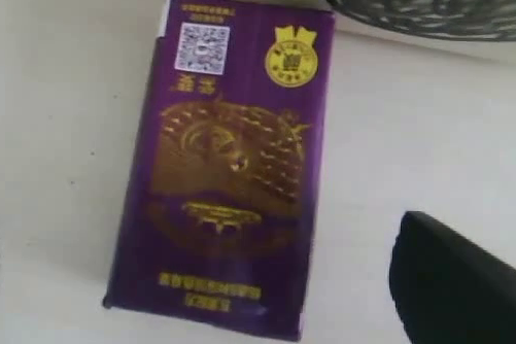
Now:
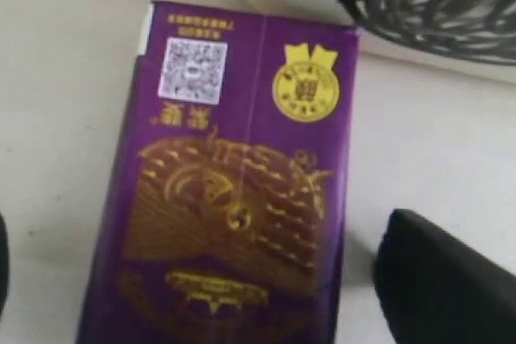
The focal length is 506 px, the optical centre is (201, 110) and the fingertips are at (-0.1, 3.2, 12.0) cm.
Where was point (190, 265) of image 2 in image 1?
[201, 197]
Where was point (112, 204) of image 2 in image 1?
[140, 153]
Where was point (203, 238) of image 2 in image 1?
[211, 177]
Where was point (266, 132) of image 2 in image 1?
[260, 95]
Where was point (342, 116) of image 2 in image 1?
[320, 82]
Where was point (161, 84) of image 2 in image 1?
[177, 60]
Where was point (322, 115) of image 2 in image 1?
[304, 82]
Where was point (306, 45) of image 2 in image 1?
[292, 27]
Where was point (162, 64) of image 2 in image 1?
[178, 44]
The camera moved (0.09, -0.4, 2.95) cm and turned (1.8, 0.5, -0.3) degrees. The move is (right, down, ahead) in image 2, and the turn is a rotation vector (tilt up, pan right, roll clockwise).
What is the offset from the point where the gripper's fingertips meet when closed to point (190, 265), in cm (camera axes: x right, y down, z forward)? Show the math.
In image 1: (201, 197)
Lens distortion: small
Without the rotation = (201, 197) rotated by (-1.8, -0.5, 0.3) degrees = (196, 213)
Parallax in y = 213 - 265 = -52 px
Pixels from centre = 213 - 110 = 103 px
Depth = (focal length · move down - pixels from centre · move ahead) / parallax = (506 · (-0.4) - 103 · 2.95) / (-52) = (-202.4 - 303.85) / (-52) = -506.25 / (-52) = 9.7 cm
Right of the camera = (x - centre x) · depth / focal length = (190 - 201) · 9.7 / 506 = -0.2 cm
Down from the camera = (y - centre y) · depth / focal length = (265 - 110) · 9.7 / 506 = 3.0 cm
From the fingertips = (right, down, depth) - fingertips = (-0.2, 3.0, 9.7) - (-0.1, 3.2, 12.0) = (-0.1, -0.2, -2.3) cm
Between the fingers? maybe
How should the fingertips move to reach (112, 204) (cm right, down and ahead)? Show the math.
In image 1: (140, 153)
Lens distortion: small
Without the rotation = (140, 153) rotated by (-1.8, -0.5, 0.3) degrees = (135, 169)
Parallax in y = 169 - 204 = -35 px
Pixels from centre = 169 - 110 = 59 px
Depth = (focal length · move down - pixels from centre · move ahead) / parallax = (506 · (-0.4) - 59 · 2.95) / (-35) = (-202.4 - 174.05) / (-35) = -376.45 / (-35) = 10.8 cm
Right of the camera = (x - centre x) · depth / focal length = (112 - 201) · 10.8 / 506 = -1.9 cm
Down from the camera = (y - centre y) · depth / focal length = (204 - 110) · 10.8 / 506 = 2.0 cm
From the fingertips = (right, down, depth) - fingertips = (-1.9, 2.0, 10.8) - (-0.1, 3.2, 12.0) = (-1.8, -1.2, -1.2) cm
Between the fingers? maybe
